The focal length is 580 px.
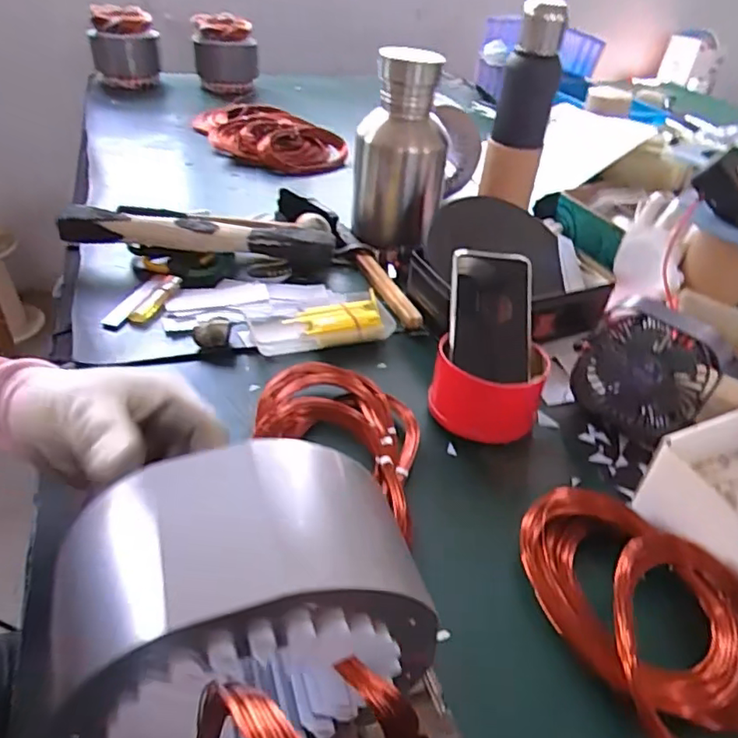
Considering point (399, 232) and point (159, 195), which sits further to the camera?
point (159, 195)

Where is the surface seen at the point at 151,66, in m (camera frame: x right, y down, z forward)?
(-0.523, -0.726, 1.452)

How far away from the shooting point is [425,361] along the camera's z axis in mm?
644

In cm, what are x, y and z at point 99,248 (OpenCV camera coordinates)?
(-33.5, -14.8, 73.9)

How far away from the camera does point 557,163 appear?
118.1 cm

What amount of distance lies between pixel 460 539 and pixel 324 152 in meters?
0.86

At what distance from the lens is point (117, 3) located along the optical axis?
4.539 ft

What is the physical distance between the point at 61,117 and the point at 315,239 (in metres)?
1.20

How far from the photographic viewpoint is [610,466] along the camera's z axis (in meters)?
0.54

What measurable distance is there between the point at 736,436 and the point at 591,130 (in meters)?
0.78

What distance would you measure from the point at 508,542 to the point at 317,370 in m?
0.24

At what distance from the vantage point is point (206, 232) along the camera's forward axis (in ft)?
2.37

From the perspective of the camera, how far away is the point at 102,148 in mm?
1043

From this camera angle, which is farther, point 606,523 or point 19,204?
point 19,204

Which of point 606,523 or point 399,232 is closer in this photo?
point 606,523

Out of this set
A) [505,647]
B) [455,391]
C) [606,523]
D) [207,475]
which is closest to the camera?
[207,475]

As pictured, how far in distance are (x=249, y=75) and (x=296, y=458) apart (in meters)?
1.45

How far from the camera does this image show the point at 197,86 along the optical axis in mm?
1436

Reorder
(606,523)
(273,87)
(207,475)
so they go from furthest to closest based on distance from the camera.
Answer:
(273,87)
(606,523)
(207,475)

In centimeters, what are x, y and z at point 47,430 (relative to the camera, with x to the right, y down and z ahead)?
(-16.1, 3.1, 29.4)

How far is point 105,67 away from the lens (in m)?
1.41

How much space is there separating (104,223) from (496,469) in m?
0.53

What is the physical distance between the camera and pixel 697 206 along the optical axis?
0.67 m
